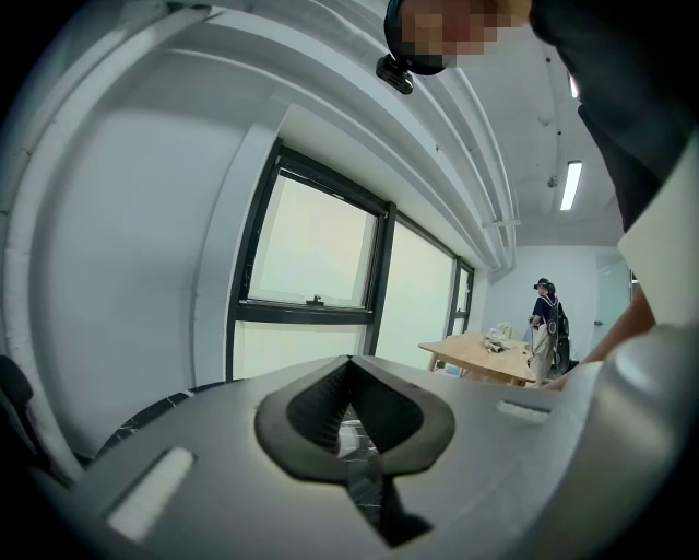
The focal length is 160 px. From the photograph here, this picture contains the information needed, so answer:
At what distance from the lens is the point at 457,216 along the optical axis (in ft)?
4.803

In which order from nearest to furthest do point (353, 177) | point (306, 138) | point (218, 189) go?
point (218, 189) → point (306, 138) → point (353, 177)

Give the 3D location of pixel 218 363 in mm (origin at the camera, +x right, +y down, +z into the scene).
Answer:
(-404, 270, 398)

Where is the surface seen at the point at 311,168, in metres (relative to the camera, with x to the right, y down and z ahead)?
(-0.213, -0.623, 0.838)

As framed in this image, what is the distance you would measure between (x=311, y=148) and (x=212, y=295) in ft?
2.850

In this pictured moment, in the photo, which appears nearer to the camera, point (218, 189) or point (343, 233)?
point (218, 189)

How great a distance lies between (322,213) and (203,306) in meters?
0.813

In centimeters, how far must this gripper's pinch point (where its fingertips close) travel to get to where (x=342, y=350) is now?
111.6

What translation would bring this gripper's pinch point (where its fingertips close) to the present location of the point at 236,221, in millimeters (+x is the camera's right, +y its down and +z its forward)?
(-345, -220, 314)

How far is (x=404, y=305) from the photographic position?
4.860ft

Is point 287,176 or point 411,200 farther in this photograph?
point 411,200

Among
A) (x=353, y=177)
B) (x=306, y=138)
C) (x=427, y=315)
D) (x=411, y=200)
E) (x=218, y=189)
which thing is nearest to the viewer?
(x=218, y=189)

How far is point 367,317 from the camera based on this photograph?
115.4 cm

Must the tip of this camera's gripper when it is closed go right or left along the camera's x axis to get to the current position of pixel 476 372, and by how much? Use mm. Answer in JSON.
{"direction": "right", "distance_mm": 759}

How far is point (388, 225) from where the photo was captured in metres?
1.197

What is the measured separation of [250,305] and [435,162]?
1457 millimetres

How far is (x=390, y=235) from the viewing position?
121.3 centimetres

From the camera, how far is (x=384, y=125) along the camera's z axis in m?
0.749

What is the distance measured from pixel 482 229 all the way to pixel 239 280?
237.3 centimetres

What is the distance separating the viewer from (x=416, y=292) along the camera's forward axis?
1599 millimetres

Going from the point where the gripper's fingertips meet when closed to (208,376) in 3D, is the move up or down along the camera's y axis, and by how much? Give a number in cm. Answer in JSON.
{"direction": "down", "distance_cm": 25.9}

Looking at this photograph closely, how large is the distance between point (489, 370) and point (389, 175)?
51.41 inches

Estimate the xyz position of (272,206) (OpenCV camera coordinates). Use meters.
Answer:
(-0.415, -0.386, 0.809)

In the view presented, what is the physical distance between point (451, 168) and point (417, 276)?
1007 millimetres

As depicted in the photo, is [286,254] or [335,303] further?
[335,303]

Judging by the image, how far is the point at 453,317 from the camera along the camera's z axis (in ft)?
6.961

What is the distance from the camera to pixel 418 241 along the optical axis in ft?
5.216
